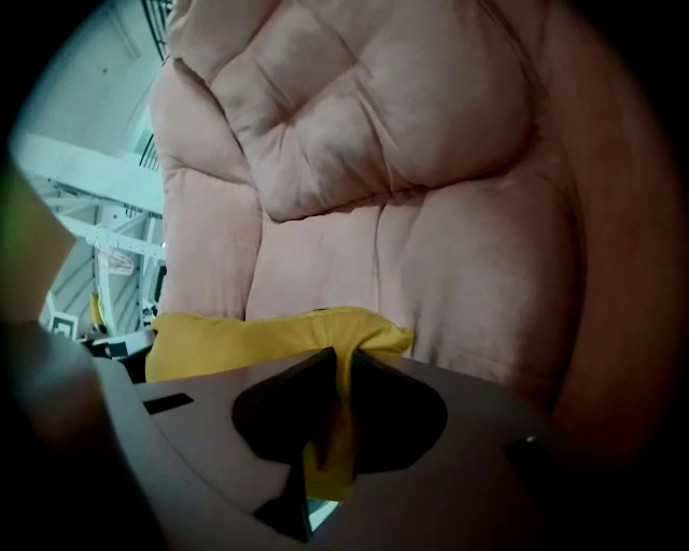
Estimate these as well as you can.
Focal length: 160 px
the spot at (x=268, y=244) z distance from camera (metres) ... 0.25
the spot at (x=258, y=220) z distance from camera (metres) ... 0.26
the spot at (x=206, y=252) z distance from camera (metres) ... 0.21
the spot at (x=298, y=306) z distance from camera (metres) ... 0.19
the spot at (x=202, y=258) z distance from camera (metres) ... 0.21
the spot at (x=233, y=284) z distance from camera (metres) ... 0.23
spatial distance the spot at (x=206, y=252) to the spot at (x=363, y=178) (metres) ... 0.26
